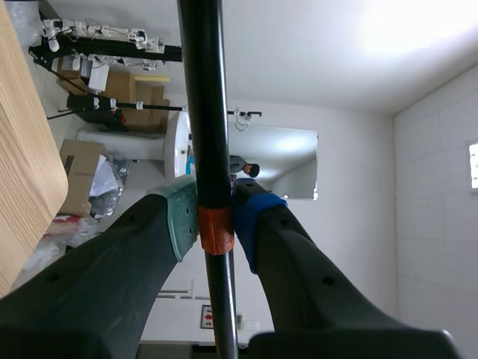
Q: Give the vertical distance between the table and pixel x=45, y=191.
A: Around 0.0 cm
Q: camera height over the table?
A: Around 25.8 cm
